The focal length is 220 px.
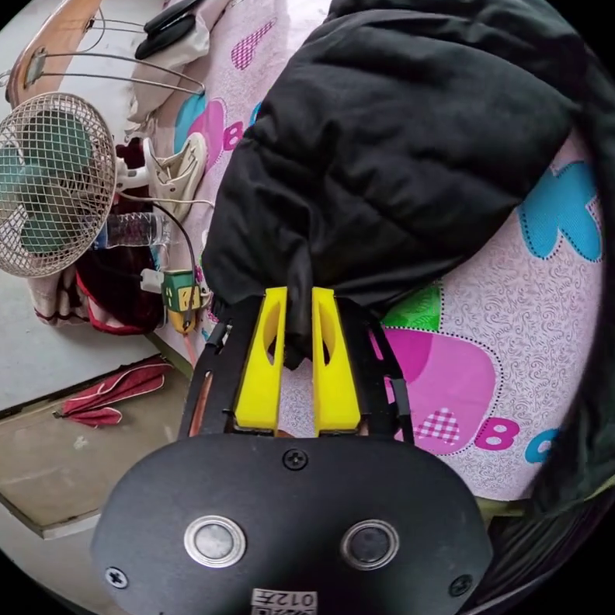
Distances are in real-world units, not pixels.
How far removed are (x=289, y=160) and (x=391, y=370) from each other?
12.7 cm

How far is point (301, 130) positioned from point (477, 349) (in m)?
0.174

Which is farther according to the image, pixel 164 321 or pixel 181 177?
pixel 164 321

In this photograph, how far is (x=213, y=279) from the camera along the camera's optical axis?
150mm

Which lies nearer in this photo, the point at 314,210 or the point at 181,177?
the point at 314,210

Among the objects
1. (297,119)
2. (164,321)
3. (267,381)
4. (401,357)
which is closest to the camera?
(267,381)

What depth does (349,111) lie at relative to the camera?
9.0cm

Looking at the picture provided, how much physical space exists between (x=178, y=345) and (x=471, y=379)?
460 mm

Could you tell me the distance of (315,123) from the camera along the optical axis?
100 mm

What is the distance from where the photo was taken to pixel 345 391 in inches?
2.90

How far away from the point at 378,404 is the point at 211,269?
0.453 feet

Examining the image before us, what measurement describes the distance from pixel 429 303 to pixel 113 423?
1023 millimetres

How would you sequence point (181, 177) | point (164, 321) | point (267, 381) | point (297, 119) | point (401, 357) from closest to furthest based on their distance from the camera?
point (267, 381), point (297, 119), point (401, 357), point (181, 177), point (164, 321)

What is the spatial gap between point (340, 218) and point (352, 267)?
0.092ft

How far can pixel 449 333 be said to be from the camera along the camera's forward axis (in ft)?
0.414

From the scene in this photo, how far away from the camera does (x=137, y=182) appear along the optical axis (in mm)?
202

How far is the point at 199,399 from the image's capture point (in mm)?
68

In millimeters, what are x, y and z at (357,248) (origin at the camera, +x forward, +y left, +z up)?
(115, -28, 32)

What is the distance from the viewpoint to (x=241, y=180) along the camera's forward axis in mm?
126

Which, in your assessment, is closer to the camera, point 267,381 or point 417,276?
point 267,381

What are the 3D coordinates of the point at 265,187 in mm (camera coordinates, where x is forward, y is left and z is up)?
(121, 25, 74)

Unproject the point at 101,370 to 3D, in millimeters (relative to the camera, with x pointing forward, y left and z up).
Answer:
(565, 756, -251)

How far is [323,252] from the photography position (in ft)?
0.397
